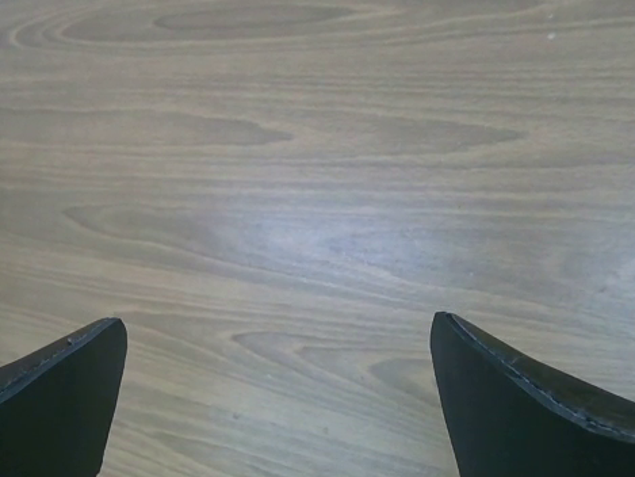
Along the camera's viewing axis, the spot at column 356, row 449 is 290 mm out.
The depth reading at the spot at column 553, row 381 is 95 mm.
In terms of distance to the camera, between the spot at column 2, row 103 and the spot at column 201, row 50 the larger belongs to the spot at column 2, row 103.
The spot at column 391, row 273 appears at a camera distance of 298 mm.
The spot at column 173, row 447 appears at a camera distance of 335 mm.
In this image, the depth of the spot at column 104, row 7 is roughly 414 mm.
